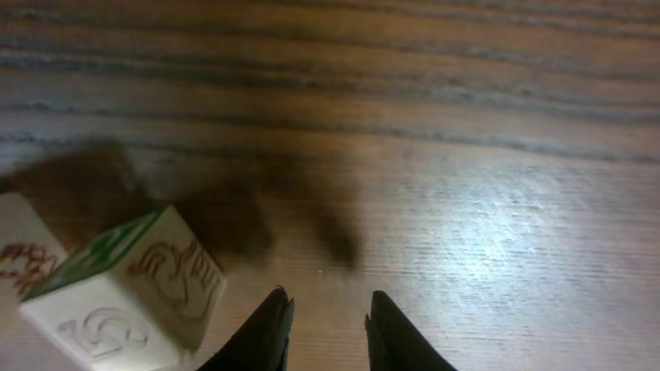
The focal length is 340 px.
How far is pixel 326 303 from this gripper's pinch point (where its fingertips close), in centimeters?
1.5

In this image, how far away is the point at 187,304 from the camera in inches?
3.28

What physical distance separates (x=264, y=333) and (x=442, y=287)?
0.06m

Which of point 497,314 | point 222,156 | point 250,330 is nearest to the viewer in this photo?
point 250,330

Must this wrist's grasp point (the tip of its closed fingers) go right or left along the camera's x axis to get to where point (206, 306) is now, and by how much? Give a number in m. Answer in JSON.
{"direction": "left", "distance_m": 0.032}

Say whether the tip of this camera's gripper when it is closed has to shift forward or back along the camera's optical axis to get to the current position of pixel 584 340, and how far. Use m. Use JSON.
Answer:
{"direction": "forward", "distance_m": 0.019}

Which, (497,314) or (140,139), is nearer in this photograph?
(140,139)

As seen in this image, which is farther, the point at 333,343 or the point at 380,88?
the point at 333,343

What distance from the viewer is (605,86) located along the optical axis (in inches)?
3.11

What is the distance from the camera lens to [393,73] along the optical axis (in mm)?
79

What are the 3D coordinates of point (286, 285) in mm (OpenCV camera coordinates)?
(-13, 32, 107)

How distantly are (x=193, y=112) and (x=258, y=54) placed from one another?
22 millimetres

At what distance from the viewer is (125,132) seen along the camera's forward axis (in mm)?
86

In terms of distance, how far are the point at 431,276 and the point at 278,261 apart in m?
0.05

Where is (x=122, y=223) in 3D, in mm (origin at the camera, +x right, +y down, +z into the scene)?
(-60, 11, 98)

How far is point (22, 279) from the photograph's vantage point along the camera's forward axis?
0.324 ft

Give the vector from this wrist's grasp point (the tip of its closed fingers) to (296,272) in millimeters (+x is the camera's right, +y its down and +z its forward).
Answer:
(-9, -7, 9)

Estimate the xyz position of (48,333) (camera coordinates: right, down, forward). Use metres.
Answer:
(-0.062, 0.033, 0.074)

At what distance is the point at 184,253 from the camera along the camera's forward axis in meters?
0.09

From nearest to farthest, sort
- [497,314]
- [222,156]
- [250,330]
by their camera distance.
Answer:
[250,330] < [222,156] < [497,314]

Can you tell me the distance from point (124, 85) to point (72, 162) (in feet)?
0.09

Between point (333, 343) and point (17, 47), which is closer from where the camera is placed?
point (17, 47)

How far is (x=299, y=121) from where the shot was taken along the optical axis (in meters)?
0.08

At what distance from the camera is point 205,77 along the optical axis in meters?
0.08

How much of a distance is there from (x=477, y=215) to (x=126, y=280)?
8.9 centimetres

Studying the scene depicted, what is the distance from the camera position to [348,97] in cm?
8.1

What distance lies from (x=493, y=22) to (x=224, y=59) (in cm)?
6.2
